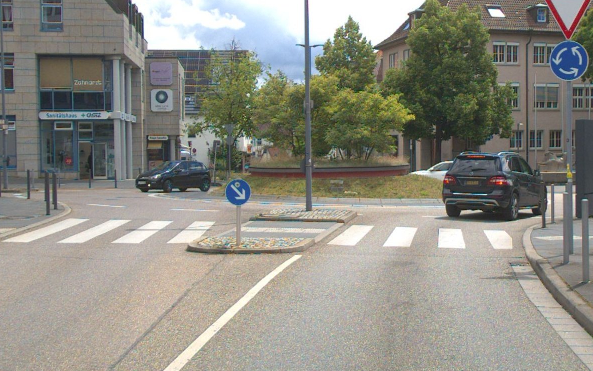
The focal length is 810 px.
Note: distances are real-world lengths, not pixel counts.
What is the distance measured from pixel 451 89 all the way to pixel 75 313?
1909 inches

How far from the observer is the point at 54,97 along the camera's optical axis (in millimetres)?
48470

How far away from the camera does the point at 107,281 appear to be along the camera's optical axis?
10.6 metres

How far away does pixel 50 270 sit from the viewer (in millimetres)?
11759

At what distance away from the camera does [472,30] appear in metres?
55.1

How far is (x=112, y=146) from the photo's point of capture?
57593 mm

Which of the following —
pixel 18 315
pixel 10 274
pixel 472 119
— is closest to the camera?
pixel 18 315

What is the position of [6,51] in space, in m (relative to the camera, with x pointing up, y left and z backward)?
(7.24, 16.38, -47.35)

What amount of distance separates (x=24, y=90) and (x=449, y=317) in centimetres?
4342

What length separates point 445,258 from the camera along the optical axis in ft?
41.2

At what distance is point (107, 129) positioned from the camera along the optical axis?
57.5 metres

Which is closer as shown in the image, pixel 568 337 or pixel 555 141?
pixel 568 337

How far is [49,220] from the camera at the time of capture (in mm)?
19319

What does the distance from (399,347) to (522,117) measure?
63.0 m

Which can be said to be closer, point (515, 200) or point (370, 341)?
point (370, 341)

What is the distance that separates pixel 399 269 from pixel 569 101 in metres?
61.0

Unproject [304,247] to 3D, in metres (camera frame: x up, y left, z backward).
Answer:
(-0.98, -0.14, -13.43)

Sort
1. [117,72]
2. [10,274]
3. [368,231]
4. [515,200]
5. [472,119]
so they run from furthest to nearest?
[472,119]
[117,72]
[515,200]
[368,231]
[10,274]

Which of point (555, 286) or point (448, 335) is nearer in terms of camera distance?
point (448, 335)

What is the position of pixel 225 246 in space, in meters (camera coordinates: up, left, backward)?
(-0.93, 1.13, -13.19)

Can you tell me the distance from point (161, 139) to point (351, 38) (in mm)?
25981

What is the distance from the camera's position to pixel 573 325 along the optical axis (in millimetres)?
7589

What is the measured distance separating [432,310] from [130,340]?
3.08 m
